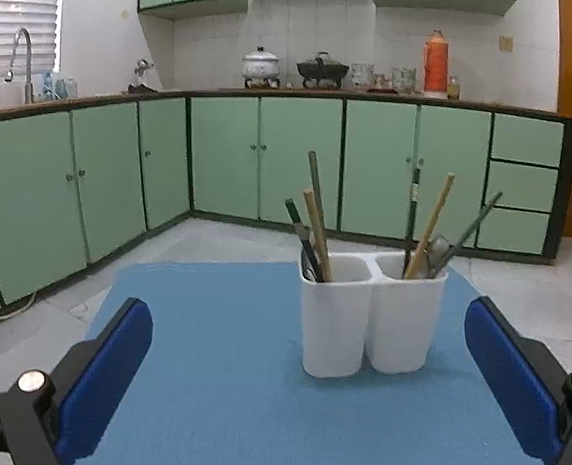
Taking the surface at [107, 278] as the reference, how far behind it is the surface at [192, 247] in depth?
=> The gap is 1.3 ft.
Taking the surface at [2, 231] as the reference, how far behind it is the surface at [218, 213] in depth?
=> The gap is 3.8 ft.
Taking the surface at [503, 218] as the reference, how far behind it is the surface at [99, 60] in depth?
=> The gap is 1.0 ft.
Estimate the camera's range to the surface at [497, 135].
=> 5.2 ft, roughly.
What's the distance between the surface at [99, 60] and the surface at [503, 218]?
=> Around 8.1 ft, point to point.
